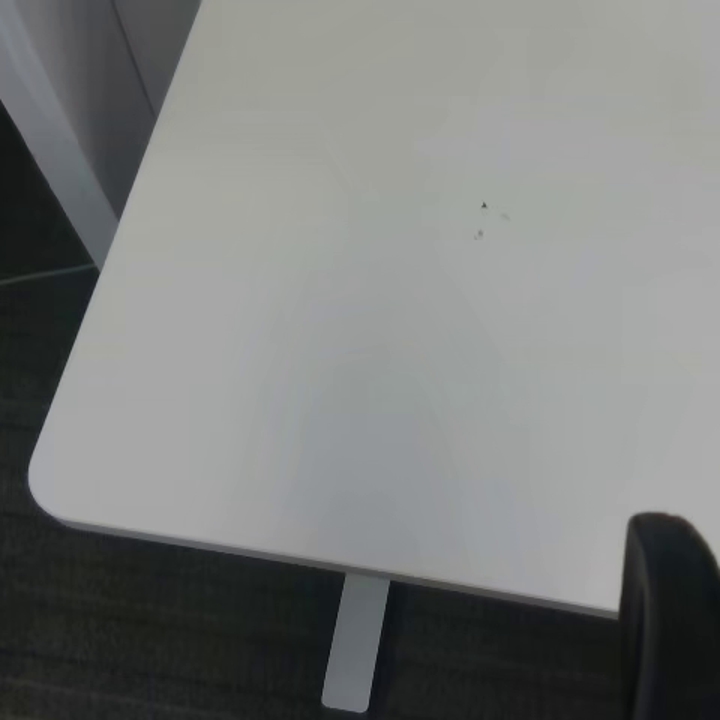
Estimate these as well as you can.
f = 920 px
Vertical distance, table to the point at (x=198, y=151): 0.0 centimeters
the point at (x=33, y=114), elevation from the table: 5.2 centimeters
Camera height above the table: 47.3 centimeters
